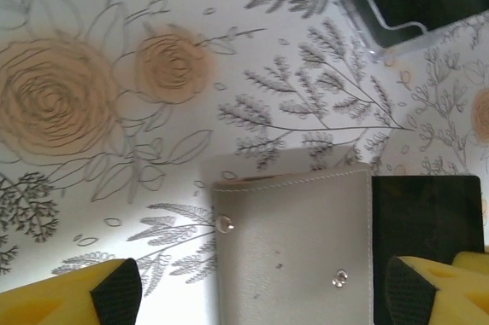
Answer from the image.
If the black card located at (427, 217) were pushed directly toward the centre of the photo, which way would it move in the image, right or left?
Answer:
left
If only the left half of the picture were blacked out, would the black card located at (427, 217) be mostly blacked out too?
Answer:
no
